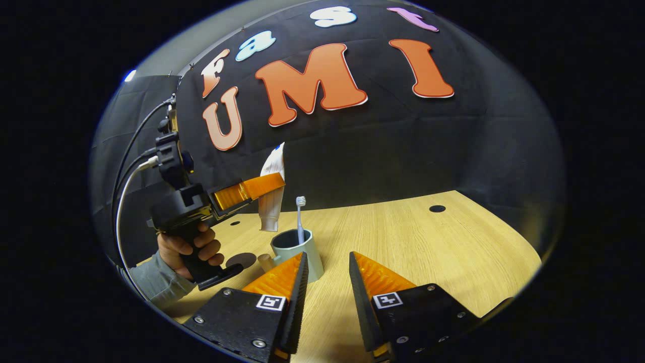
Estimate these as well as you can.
the surface at (200,177) or the dark round coaster seen at (241,260) farther away = The surface at (200,177)
depth at the wooden desktop seen at (428,247) = 0.24 m
Euclidean distance the surface at (294,301) to the surface at (340,210) = 0.51 m
